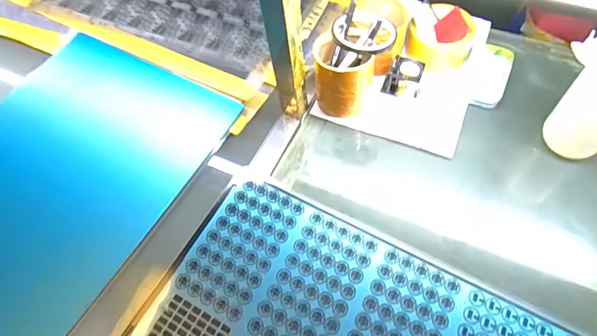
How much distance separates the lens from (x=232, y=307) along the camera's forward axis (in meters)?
0.461

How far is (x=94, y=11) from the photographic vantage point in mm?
728

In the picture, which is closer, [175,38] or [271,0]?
[271,0]

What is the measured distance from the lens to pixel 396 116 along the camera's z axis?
0.573 meters

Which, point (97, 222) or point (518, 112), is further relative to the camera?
point (97, 222)

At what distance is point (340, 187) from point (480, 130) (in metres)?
0.218

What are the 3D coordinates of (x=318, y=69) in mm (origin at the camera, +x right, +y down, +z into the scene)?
(28, -134, 527)

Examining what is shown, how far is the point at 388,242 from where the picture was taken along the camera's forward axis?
0.479 meters

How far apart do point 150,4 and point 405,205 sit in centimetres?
57.7

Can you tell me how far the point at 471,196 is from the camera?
508 millimetres

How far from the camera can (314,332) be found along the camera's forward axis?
1.442 ft

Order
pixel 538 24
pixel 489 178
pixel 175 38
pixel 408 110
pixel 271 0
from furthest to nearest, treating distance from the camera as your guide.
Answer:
1. pixel 538 24
2. pixel 175 38
3. pixel 408 110
4. pixel 489 178
5. pixel 271 0

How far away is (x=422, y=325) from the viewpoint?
1.419ft

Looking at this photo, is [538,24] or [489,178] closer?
[489,178]

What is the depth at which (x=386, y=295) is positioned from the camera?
45.2 cm

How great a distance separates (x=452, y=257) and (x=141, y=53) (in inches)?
21.95

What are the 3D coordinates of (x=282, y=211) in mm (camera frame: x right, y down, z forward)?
(-20, 55, 511)

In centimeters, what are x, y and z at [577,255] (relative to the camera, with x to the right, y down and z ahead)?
(33.7, 10.5, 46.4)

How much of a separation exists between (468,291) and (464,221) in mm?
87

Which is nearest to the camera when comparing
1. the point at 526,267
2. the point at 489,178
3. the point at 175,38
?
the point at 526,267

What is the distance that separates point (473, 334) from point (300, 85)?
1.171ft

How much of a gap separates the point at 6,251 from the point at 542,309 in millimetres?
840

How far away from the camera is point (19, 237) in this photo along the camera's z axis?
75.0cm
